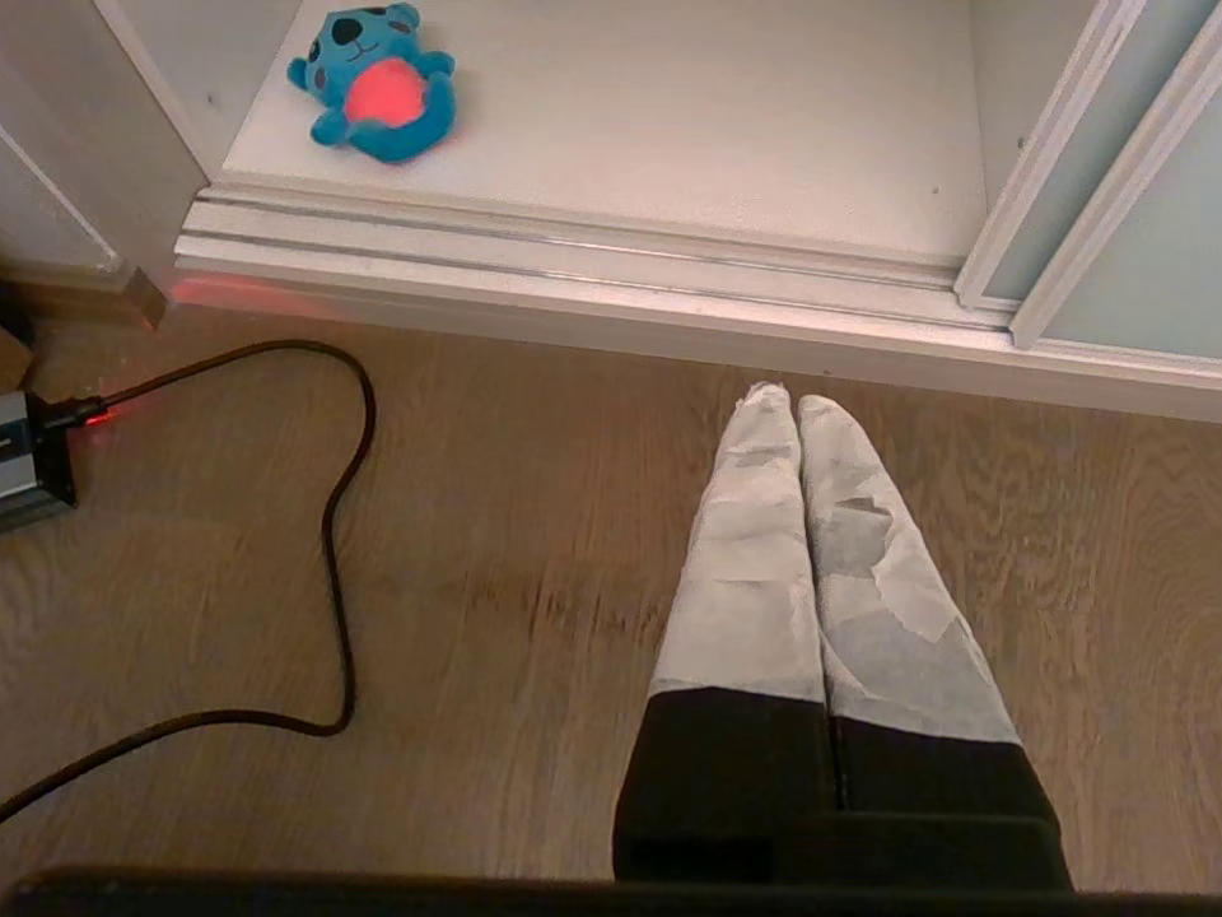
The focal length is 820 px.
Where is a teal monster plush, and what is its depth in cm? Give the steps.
Location: (378, 83)
Endpoints: (312, 93), (451, 75)
Span in the image = sqrt((451 - 312)^2 + (93 - 75)^2) = 140 px
True span: about 13.9 cm
Depth = focal length * true span / span in the image = 820 * 13.9 / 140 = 81.4 cm
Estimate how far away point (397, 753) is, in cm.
65.3
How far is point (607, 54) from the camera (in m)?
0.89
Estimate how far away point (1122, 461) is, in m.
0.82
